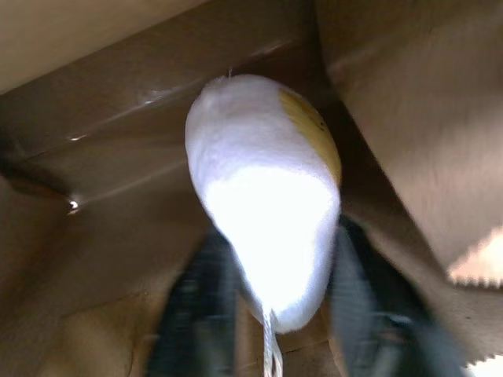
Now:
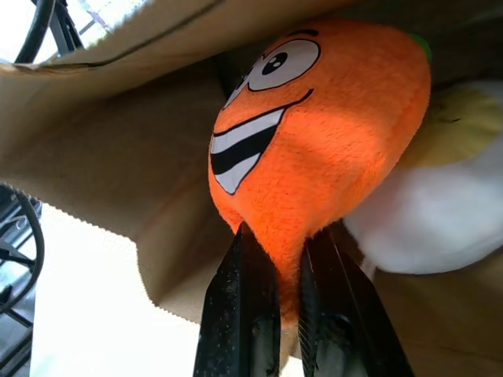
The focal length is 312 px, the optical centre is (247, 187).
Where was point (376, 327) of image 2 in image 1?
on the gripper
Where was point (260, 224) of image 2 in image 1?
moved
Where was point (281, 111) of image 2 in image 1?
moved
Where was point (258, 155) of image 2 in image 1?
moved
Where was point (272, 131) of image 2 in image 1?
moved
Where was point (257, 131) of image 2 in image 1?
moved
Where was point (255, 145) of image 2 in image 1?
moved
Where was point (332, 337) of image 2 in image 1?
on the gripper
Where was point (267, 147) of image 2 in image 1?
moved
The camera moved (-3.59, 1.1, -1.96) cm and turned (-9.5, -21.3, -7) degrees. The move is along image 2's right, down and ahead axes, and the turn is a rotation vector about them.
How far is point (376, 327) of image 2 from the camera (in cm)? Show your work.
Same point in image 1: it moves with the camera, so can't triangulate
Depth by eye ≈ 5.8 cm
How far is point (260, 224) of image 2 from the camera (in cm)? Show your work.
Same point in image 1: it moved, so can't triangulate
Depth by eye ≈ 7.4 cm
